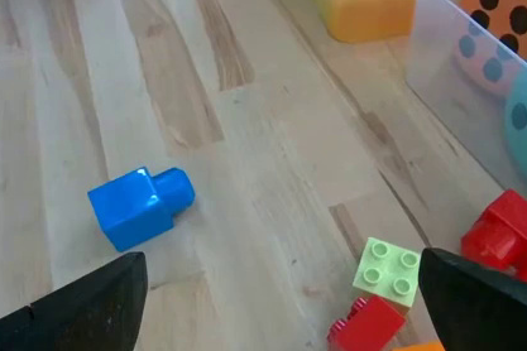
(1) Which of the light-green block at (387, 277) or the yellow block at (364, 4) would a wiper moving upward from the image's bottom border reach sooner?
Options: the yellow block | the light-green block
Solution: the light-green block
(2) If objects were handed over in order from the top of the image to the bottom, which of the yellow block at (364, 4) or the light-green block at (387, 277) would be handed over first?
Options: the light-green block | the yellow block
Solution: the yellow block
(3) With the photo rotated by two full turns, is the larger red block at (516, 241) to the right or left of the light-green block at (387, 277)?
Options: left | right
Solution: right
(4) To push the blue block at (137, 201) off the farther of the photo's left and right edges, which side of it do I poke, right or left?
Options: right | left
Solution: left
(5) If the camera's near clipping plane were pushed steadily outward, which of the larger red block at (516, 241) or the yellow block at (364, 4) would get clipped first?
Options: the larger red block | the yellow block
Solution: the larger red block
(6) Where would you grab the larger red block at (516, 241), its right or left side, to pull it out toward the nearest side edge of the image?
Options: right | left
Solution: right
